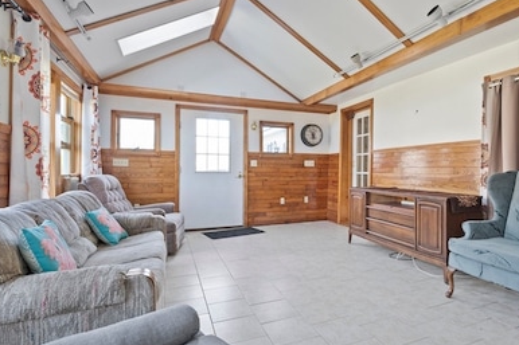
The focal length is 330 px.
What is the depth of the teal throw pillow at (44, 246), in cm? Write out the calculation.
Endpoints: (44, 219), (70, 270)
True size ≈ 28.2 cm
Size in the image = √((70 - 44)² + (270 - 219)²) = 57 px
Depth = focal length · true size / size in the image = 330 · 28.2 / 57 = 163.3 cm
